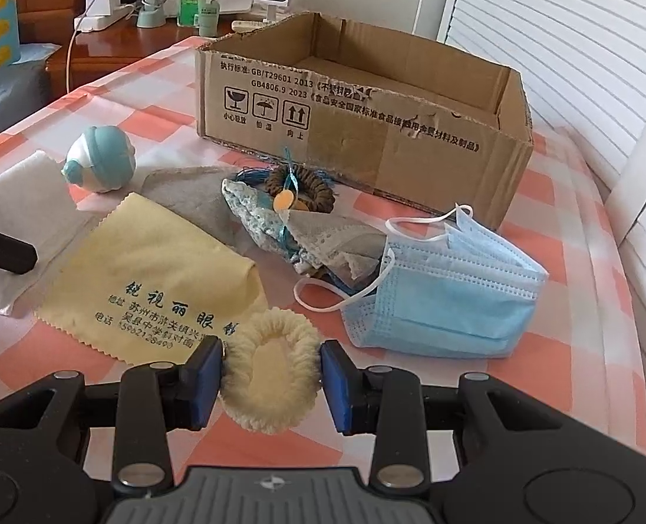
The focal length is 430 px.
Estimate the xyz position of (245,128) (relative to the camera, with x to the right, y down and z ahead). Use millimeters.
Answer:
(-58, -103, 323)

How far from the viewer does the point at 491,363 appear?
0.738ft

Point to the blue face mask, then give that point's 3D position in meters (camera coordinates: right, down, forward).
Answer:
(452, 296), at (0.065, 0.017, 0.214)

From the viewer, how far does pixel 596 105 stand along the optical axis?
469 millimetres

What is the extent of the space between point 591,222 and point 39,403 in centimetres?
42.7

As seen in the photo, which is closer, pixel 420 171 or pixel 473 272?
pixel 473 272

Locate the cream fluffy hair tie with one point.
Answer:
[269, 370]

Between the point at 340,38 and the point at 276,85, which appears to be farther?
the point at 340,38

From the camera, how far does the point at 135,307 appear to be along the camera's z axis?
0.21 meters

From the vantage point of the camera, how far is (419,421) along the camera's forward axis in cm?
7.6

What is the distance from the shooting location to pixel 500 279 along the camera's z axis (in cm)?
20.9

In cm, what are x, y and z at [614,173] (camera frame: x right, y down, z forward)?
(36.0, -10.3, 44.4)

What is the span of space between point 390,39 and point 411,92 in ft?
0.23

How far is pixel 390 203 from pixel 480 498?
11.06 inches

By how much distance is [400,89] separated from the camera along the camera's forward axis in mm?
476

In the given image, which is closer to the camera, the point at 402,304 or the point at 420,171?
the point at 402,304

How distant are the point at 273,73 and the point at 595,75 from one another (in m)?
0.45

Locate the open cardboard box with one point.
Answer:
(363, 119)

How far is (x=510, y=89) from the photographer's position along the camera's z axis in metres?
0.43

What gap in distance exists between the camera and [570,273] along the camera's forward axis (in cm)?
29.4

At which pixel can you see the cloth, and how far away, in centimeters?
(22, 219), 20.8 centimeters

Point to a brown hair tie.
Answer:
[304,188]
